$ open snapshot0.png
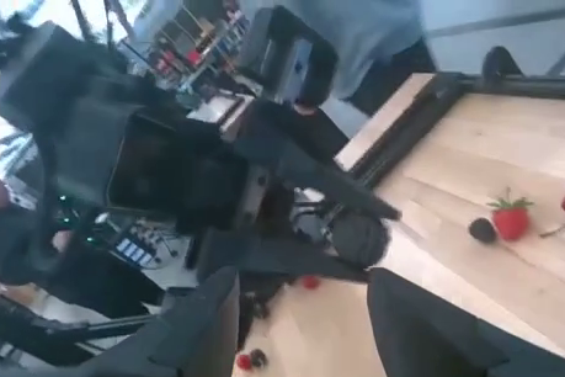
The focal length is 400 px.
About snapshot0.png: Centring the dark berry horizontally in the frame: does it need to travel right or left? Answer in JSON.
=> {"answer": "left"}
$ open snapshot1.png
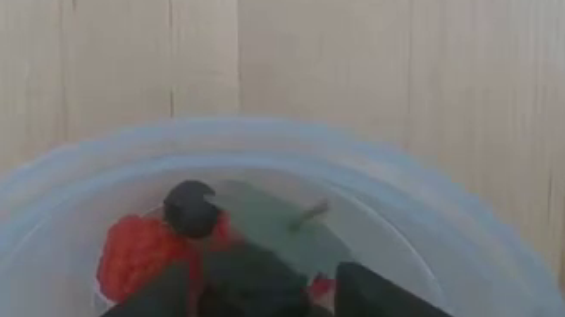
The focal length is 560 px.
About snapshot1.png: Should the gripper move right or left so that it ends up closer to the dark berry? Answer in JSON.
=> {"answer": "left"}
